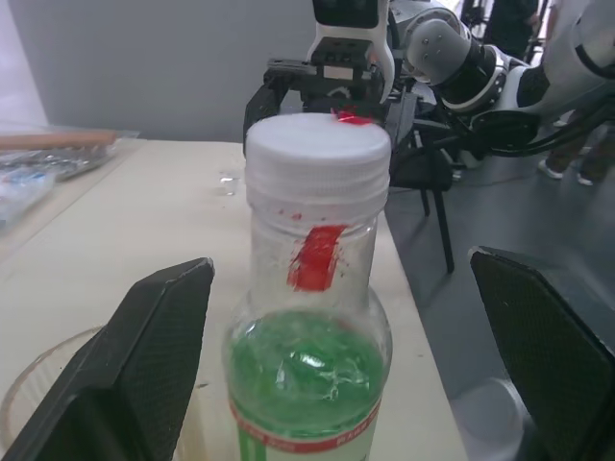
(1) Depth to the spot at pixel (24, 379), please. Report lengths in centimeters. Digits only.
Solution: 14.4
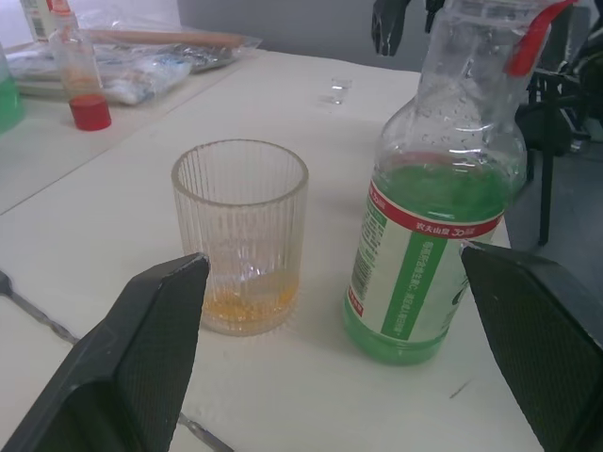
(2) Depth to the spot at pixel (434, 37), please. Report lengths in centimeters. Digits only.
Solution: 13.2
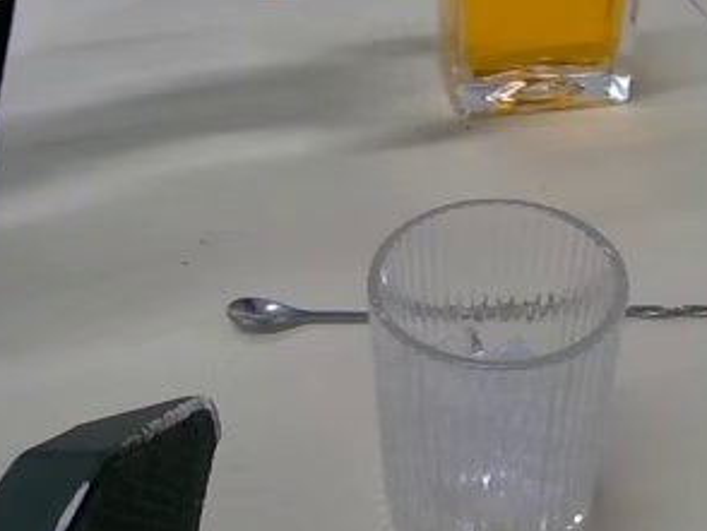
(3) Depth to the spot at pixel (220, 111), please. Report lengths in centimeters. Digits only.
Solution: 48.4
